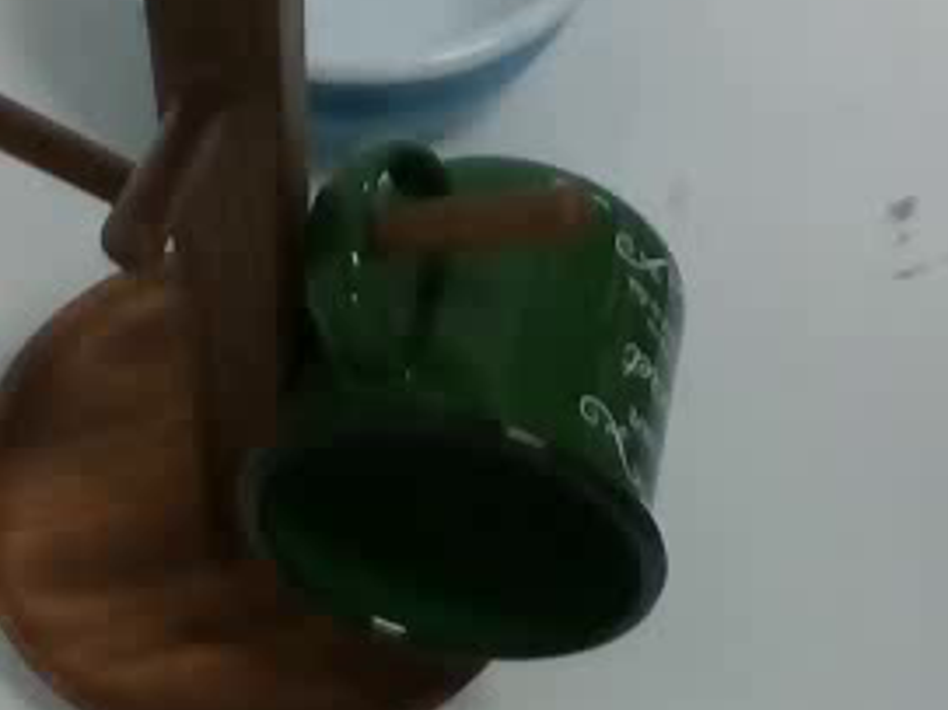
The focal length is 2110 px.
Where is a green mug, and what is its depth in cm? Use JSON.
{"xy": [453, 487], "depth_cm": 47.8}
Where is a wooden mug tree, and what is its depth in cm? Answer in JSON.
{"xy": [134, 410], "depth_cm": 54.0}
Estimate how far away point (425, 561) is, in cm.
47.7
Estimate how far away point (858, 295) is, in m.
0.576
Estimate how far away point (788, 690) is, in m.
0.529
